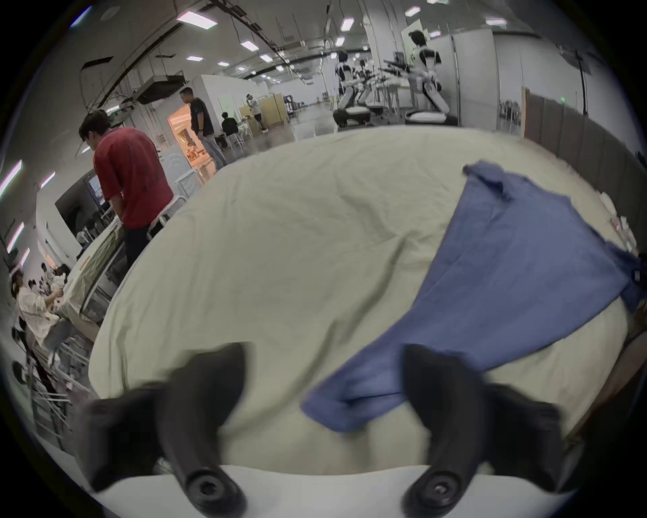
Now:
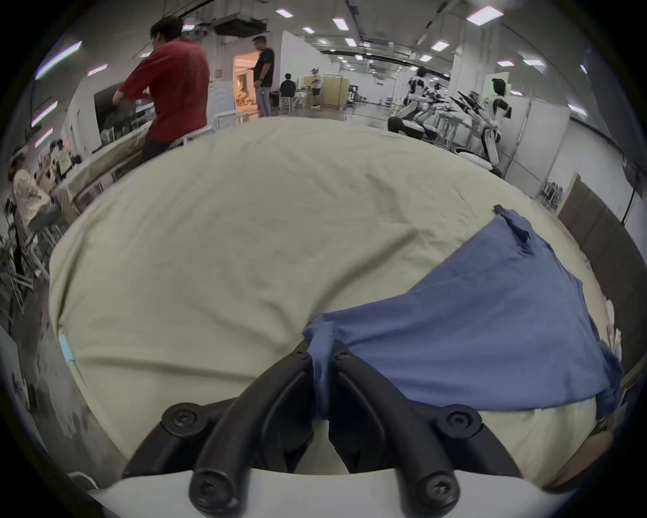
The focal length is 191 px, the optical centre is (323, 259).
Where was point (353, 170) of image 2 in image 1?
[328, 196]
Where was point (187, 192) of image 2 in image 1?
[197, 279]
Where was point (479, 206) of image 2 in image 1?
[449, 176]
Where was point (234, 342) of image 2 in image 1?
[305, 390]
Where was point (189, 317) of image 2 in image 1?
[262, 387]
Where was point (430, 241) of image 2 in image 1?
[418, 239]
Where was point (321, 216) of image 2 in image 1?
[322, 260]
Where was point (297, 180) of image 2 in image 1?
[286, 231]
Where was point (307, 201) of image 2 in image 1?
[305, 250]
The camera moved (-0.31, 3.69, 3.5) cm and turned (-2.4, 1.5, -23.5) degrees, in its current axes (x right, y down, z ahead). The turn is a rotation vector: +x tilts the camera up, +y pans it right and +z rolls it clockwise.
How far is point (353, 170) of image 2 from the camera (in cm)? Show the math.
Same point in image 1: (328, 196)
Lens distortion: too large to triangulate
Depth by eye ≈ 31.6 cm
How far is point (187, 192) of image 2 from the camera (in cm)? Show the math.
Same point in image 1: (197, 279)
Lens distortion: too large to triangulate
Depth by eye ≈ 23.8 cm
